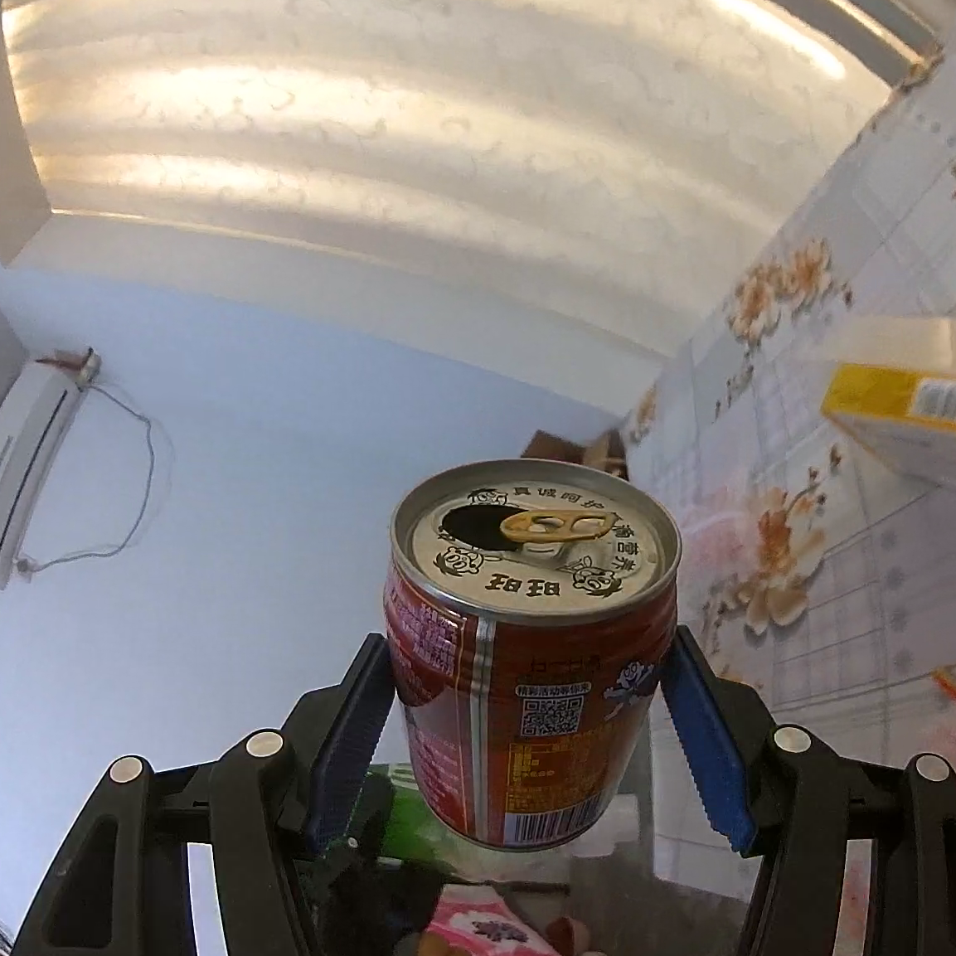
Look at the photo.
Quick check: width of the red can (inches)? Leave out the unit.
2
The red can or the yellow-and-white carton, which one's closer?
red can
